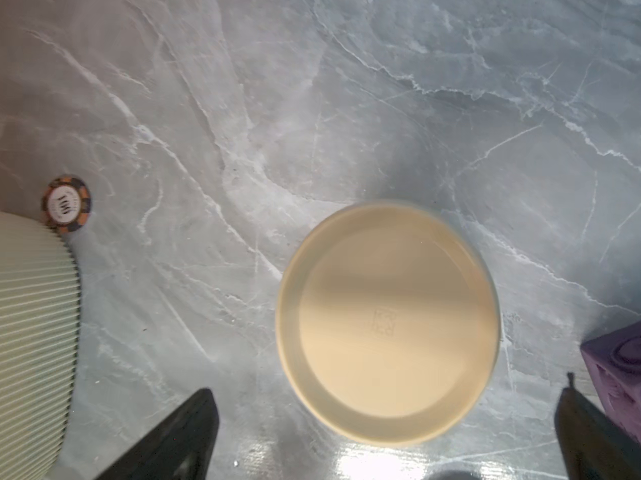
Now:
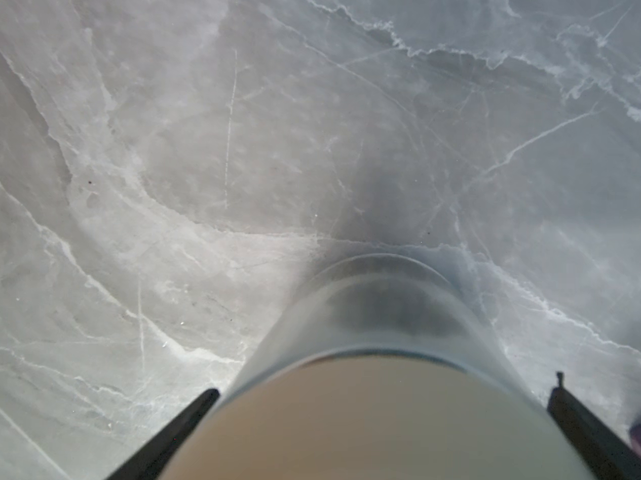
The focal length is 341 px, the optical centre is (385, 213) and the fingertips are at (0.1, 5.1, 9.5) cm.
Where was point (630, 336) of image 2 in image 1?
[576, 276]
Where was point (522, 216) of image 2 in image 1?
[497, 191]
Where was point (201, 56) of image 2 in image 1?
[301, 97]
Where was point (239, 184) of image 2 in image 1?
[319, 171]
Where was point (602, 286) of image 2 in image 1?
[554, 239]
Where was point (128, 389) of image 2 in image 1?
[246, 297]
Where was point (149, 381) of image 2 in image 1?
[258, 292]
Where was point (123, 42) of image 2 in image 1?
[259, 91]
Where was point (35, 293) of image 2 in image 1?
[198, 235]
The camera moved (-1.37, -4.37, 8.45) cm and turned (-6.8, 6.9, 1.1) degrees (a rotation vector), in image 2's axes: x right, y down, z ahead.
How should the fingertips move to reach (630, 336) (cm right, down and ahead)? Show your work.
Match in image 1: (576, 276)
Lens distortion: small
With the camera's turn undone = (576, 276) rotated by (6.8, -6.9, -1.1) degrees = (524, 229)
Disparity in y = 229 - 336 = -107 px
Pixels from centre = 229 - 213 = 16 px
Depth = (focal length × move down - pixels from centre × move ahead) / disparity = (341 × (-4.37) - 16 × 8.45) / (-107) = (-1490.17 - 135.2) / (-107) = -1625.37 / (-107) = 15.2 cm
Right of the camera ≈ 11.0 cm
Down from the camera ≈ 5.1 cm
Offset = (right, down, depth) - fingertips = (11.0, 5.1, 15.2) - (0.1, 5.1, 9.5) = (10.9, 0.0, 5.7) cm
Between the fingers? no
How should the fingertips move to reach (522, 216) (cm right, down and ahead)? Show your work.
Match in image 1: (497, 191)
Lens distortion: small
With the camera's turn undone = (497, 191) rotated by (6.8, -6.9, -1.1) degrees = (453, 149)
Disparity in x = 453 - 522 = -69 px
Pixels from centre = 453 - 385 = 68 px
Depth = (focal length × move right - pixels from centre × move ahead) / disparity = (341 × (-1.37) - 68 × 8.45) / (-69) = (-467.17 - 574.6) / (-69) = -1041.77 / (-69) = 15.1 cm
Right of the camera = (x - centre x) × depth / focal length = (522 - 385) × 15.1 / 341 = 6.1 cm
Down from the camera = (y - centre y) × depth / focal length = (216 - 213) × 15.1 / 341 = 0.1 cm
Offset = (right, down, depth) - fingertips = (6.1, 0.1, 15.1) - (0.1, 5.1, 9.5) = (6.0, -5.0, 5.6) cm
Between the fingers? no
